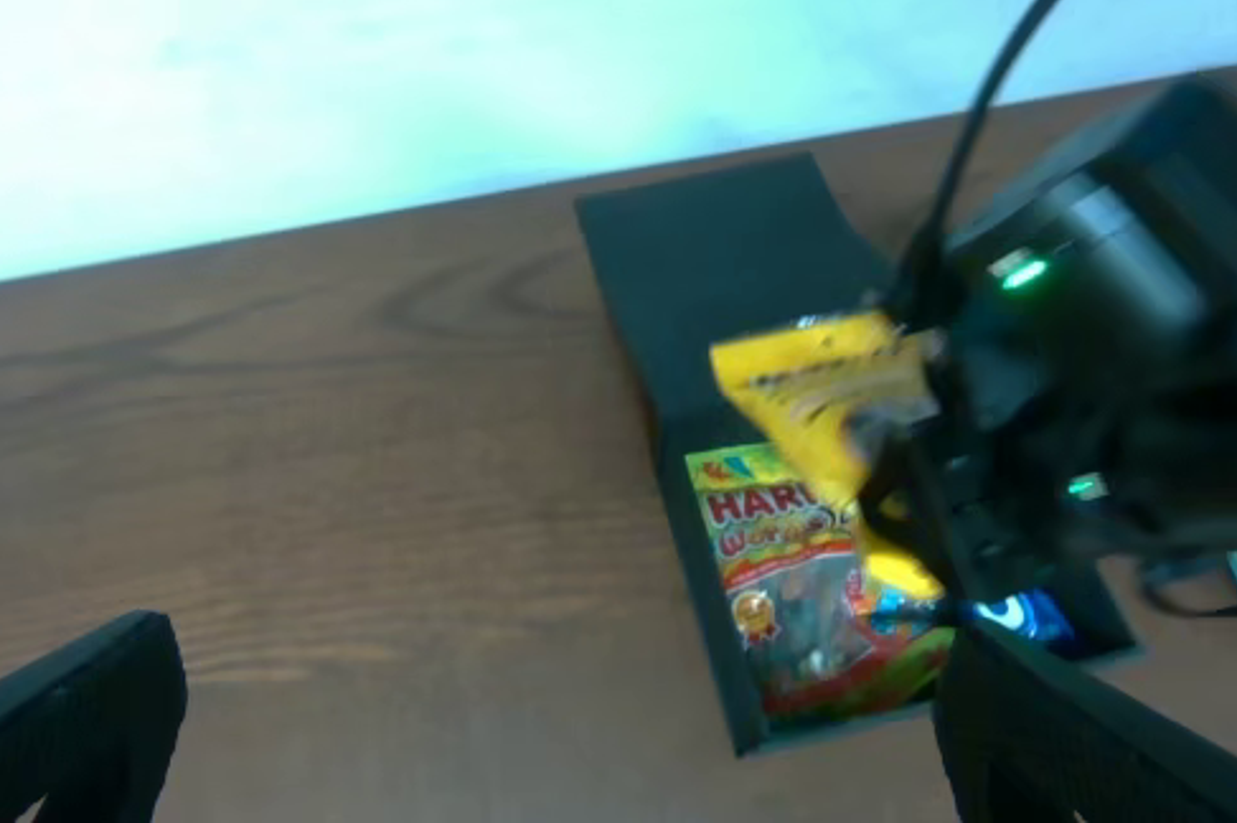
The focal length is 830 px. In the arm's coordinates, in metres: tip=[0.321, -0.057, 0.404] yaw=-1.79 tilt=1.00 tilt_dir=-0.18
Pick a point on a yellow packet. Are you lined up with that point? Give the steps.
Yellow packet: at (819, 379)
Where the gripper would land, going straight down: (585, 817)
Error right in the picture: about 0.094 m
Error up in the picture: about 0.140 m
Picture right, in the arm's axes = (cos(yaw), sin(yaw)) = (cos(-1.79), sin(-1.79)) = (-0.217, -0.976)
Picture up, in the arm's axes = (-sin(yaw), cos(yaw)) = (0.976, -0.217)
Move = error right * picture right + error up * picture up = 0.094 * (-0.217, -0.976) + 0.140 * (0.976, -0.217) = (0.116, -0.122) m
Target = tip + move = (0.321, -0.057) + (0.116, -0.122) = (0.437, -0.179) m
Length of the move = sqrt(0.116^2 + (-0.122)^2) = 0.168 m
Lined up (within 0.02 m)? 0.168 >= 0.02, so no
